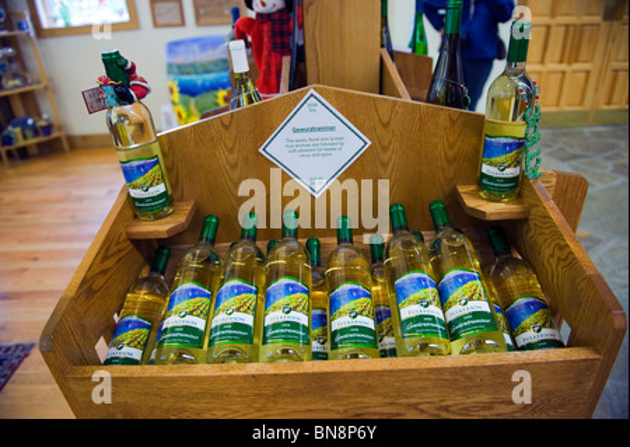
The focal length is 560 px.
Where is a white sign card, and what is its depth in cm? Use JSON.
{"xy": [315, 143], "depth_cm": 105.9}
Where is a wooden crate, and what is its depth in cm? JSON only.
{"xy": [342, 384], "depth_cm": 80.0}
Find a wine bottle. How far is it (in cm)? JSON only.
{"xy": [507, 122], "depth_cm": 95.2}
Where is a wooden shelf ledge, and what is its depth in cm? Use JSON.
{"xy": [490, 208], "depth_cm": 100.5}
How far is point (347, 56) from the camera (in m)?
1.17
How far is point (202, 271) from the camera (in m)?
1.01
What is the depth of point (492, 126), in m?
0.97
